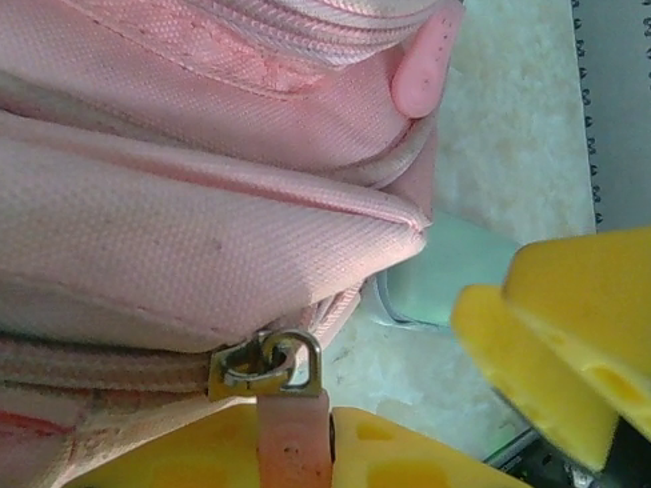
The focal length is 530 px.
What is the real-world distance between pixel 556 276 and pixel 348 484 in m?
0.069

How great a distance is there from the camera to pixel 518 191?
0.489m

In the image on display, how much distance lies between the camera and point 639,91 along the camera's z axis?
24.33 inches

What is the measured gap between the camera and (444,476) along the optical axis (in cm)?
7.2

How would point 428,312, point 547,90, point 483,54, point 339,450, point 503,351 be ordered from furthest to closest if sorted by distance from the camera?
point 547,90
point 483,54
point 428,312
point 503,351
point 339,450

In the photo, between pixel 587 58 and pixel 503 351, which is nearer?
pixel 503 351

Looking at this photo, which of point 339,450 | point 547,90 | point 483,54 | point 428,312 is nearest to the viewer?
point 339,450

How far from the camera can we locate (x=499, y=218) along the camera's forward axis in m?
0.466

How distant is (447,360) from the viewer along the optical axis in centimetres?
41.1

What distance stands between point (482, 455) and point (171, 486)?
421 mm

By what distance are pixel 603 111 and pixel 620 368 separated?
0.646 m

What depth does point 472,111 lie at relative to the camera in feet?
1.466

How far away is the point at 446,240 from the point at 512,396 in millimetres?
247

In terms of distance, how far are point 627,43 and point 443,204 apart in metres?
0.384

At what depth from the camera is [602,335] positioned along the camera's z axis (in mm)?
102

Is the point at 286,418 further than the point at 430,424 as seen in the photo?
No

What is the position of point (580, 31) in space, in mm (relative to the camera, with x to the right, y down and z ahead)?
(310, -259, 652)

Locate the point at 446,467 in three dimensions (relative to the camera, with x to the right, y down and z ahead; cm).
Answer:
(1.6, 3.0, 7.2)

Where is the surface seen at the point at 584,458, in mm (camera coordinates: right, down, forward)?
(77, 63, 159)

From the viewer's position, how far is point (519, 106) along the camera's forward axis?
496mm

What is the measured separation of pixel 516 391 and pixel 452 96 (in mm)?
314

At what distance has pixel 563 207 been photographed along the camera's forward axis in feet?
1.783

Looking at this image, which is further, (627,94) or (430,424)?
(627,94)
